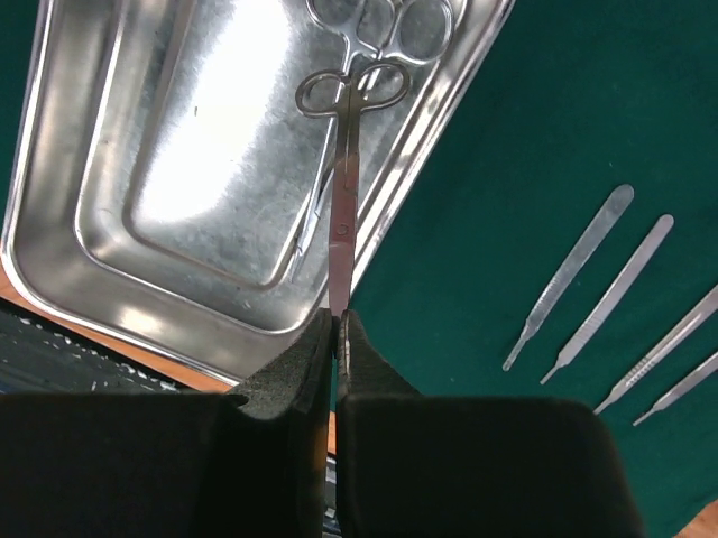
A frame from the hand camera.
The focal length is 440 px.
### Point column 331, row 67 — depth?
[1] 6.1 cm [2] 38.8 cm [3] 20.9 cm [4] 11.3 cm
[3]

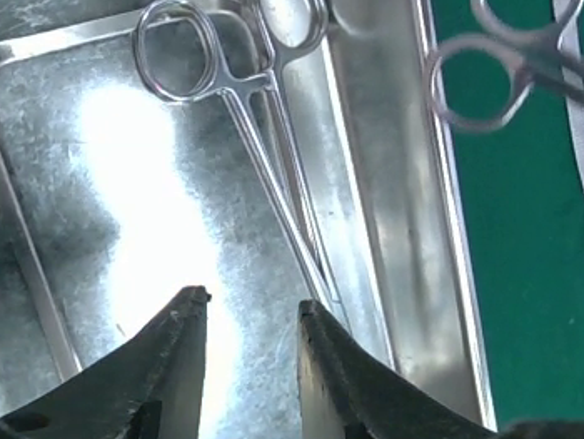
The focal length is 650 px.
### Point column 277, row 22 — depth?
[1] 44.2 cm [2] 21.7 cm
[2]

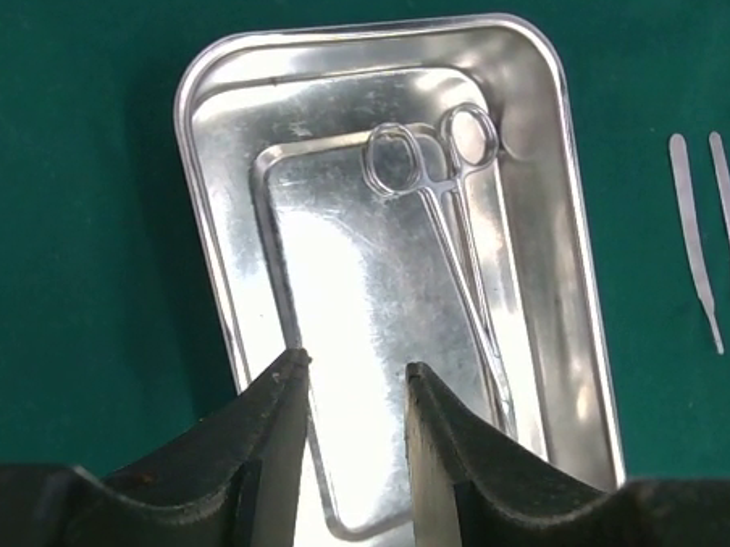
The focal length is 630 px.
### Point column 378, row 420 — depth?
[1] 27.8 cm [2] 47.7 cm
[1]

